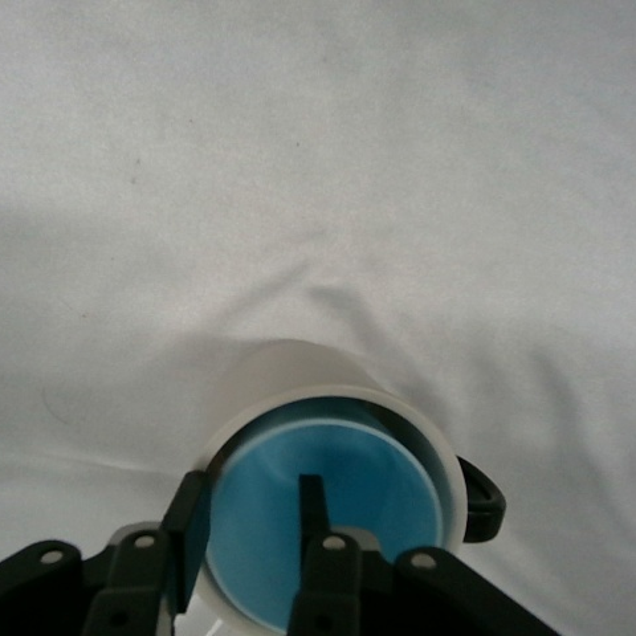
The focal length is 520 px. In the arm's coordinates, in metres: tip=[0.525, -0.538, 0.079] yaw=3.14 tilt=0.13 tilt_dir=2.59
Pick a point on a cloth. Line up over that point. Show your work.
Cloth: pixel (117, 195)
Spot straight below the gripper: (251, 500)
Offset right in the picture ≈ -0.051 m
Offset up in the picture ≈ 0.109 m
Picture right, in the arm's axes = (cos(yaw), sin(yaw)) = (cos(3.14), sin(3.14)) = (-1.000, 0.002)
Picture up, in the arm's axes = (-sin(yaw), cos(yaw)) = (-0.002, -1.000)
Move = offset right · picture right + offset up · picture up = -0.051 · (-1.000, 0.002) + 0.109 · (-0.002, -1.000) = (0.051, -0.109) m
Target = tip + move = (0.525, -0.538) + (0.051, -0.109) = (0.576, -0.647) m
Length of the move = √(0.051² + (-0.109)²) = 0.120 m
Lined up to begin with (within 0.02 m)? 0.120 ≥ 0.02, so no
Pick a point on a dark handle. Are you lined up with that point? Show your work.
Dark handle: pixel (488, 504)
Spot straight below the gripper: (251, 500)
Offset right in the picture ≈ 0.098 m
Offset up in the picture ≈ -0.021 m
Picture right, in the arm's axes = (cos(yaw), sin(yaw)) = (cos(3.14), sin(3.14)) = (-1.000, 0.002)
Picture up, in the arm's axes = (-sin(yaw), cos(yaw)) = (-0.002, -1.000)
Move = offset right · picture right + offset up · picture up = 0.098 · (-1.000, 0.002) + (-0.021) · (-0.002, -1.000) = (-0.098, 0.021) m
Target = tip + move = (0.525, -0.538) + (-0.098, 0.021) = (0.427, -0.517) m
Length of the move = √((-0.098)² + 0.021²) = 0.100 m
Lined up (within 0.02 m)? 0.100 ≥ 0.02, so no
